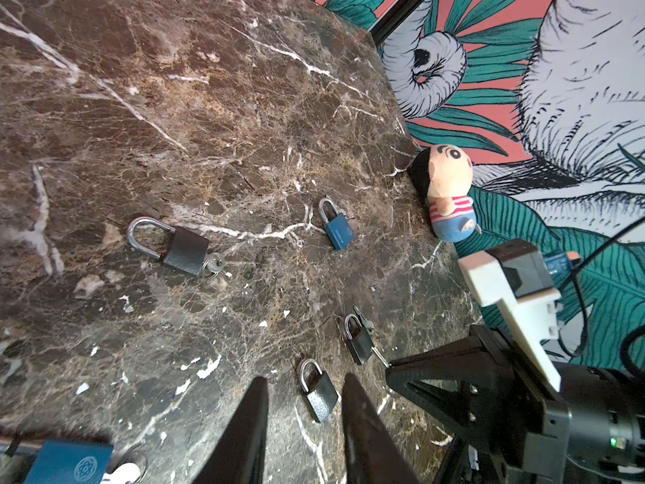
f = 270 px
[request] State the distance between the gripper fingertips and the dark padlock at [186, 257].
Options: 15.6cm | 10.4cm | 23.4cm
[reply] 15.6cm
